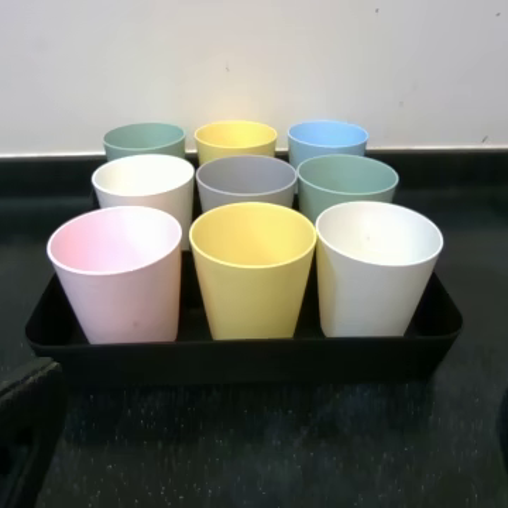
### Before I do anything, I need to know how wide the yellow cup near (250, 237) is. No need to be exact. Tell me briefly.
Just about 0.07 m.

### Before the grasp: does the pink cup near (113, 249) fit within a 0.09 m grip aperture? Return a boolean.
True

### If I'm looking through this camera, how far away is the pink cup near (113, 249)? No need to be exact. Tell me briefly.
Its depth is about 0.30 m.

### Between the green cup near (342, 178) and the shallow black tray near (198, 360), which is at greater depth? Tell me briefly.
The green cup lies farther out.

